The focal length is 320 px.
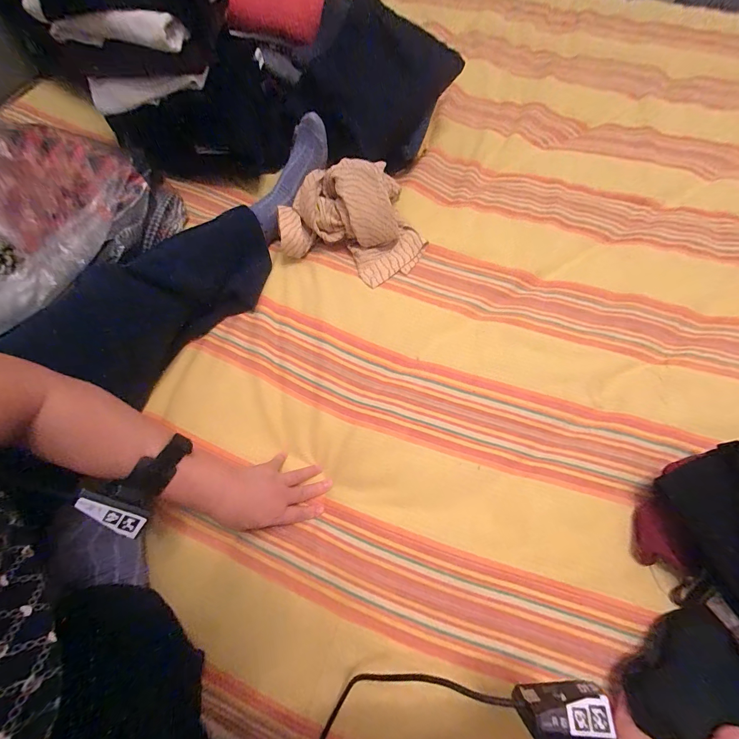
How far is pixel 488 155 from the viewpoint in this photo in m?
0.659

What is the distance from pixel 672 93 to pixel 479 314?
0.758m

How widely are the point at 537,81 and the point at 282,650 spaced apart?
1155mm

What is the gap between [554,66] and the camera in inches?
29.71

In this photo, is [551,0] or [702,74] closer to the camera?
[702,74]

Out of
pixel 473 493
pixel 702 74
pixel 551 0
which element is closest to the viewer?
pixel 473 493

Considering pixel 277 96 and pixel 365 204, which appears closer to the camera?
pixel 365 204

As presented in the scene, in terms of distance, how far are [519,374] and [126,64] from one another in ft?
2.483

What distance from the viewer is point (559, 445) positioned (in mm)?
454

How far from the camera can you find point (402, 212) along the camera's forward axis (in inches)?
23.63

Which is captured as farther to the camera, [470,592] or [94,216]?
[94,216]

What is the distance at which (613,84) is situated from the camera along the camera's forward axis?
73.3 centimetres

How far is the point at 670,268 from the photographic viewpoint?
56.3 centimetres

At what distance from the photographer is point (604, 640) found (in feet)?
1.204

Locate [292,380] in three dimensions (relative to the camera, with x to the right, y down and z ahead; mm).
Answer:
(-120, 17, 498)

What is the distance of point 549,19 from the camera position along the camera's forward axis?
819 mm

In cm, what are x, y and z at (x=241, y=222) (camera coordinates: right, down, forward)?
(-21.6, -24.9, 54.2)

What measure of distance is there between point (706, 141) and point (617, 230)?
0.336 m

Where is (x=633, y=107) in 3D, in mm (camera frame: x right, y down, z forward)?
(586, -580, 711)

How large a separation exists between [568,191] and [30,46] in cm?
110.6

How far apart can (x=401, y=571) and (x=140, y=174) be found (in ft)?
2.300

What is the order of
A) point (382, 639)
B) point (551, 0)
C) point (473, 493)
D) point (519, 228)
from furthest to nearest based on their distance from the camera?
point (551, 0) > point (519, 228) > point (473, 493) > point (382, 639)

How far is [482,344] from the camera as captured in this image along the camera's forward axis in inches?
20.06
